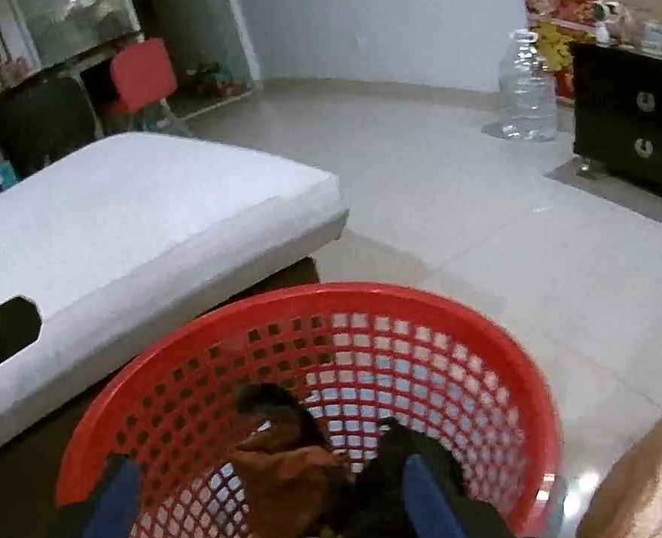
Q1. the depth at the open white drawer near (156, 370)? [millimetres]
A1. Open white drawer not visible.

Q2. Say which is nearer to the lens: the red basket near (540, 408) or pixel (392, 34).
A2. The red basket near (540, 408).

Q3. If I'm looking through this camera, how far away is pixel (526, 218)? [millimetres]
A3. 1183 mm.

